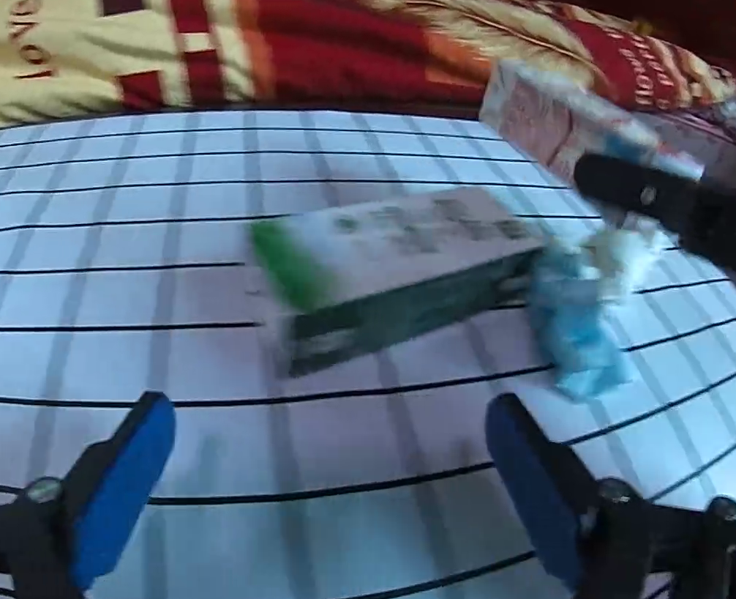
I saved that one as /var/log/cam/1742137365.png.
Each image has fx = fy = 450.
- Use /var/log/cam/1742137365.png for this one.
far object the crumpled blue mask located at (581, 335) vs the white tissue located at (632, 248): The white tissue.
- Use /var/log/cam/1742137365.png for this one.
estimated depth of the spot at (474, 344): 20.1 cm.
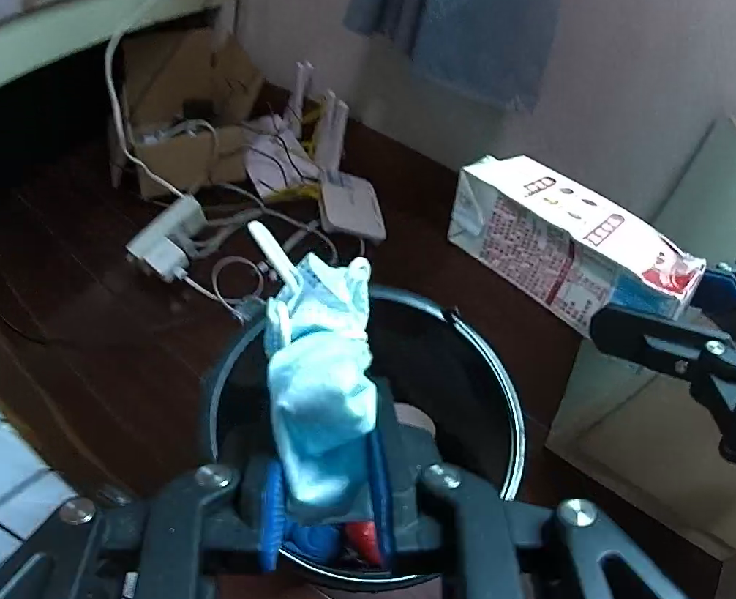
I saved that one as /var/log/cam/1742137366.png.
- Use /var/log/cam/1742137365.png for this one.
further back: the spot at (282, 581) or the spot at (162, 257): The spot at (162, 257).
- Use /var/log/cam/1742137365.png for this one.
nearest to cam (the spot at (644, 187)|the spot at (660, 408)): The spot at (644, 187).
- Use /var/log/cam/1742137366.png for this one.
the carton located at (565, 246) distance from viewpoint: 15.7 cm.
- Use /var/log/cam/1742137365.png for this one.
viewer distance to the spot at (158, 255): 20.8 cm.
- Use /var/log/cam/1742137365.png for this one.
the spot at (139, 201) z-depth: 23.6 cm.
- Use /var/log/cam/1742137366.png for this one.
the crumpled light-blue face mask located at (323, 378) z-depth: 9.6 cm.
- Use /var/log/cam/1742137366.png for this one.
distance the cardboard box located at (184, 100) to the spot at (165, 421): 68.4 cm.
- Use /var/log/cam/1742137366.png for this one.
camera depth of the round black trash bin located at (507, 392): 34.2 cm.
